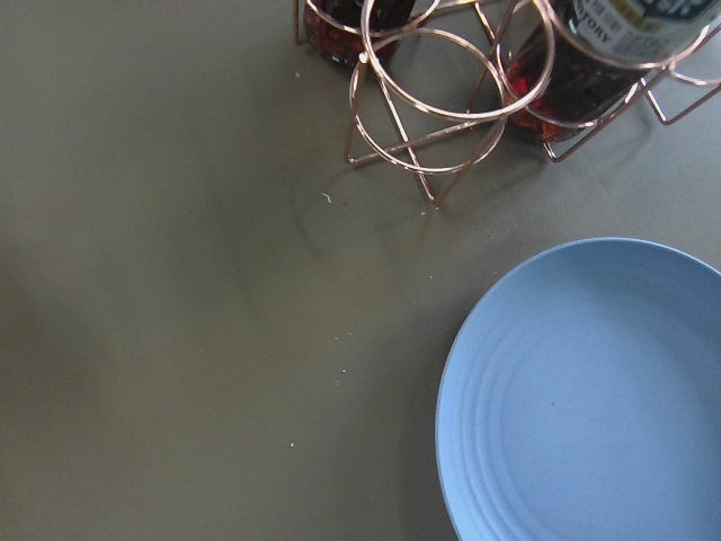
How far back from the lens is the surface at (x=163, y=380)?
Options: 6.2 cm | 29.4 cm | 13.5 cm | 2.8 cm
29.4 cm

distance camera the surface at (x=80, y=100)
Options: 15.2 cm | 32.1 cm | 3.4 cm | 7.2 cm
32.1 cm

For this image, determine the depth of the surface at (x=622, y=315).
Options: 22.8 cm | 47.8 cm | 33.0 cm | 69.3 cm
33.0 cm

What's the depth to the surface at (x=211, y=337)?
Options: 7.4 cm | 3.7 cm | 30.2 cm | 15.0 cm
30.2 cm

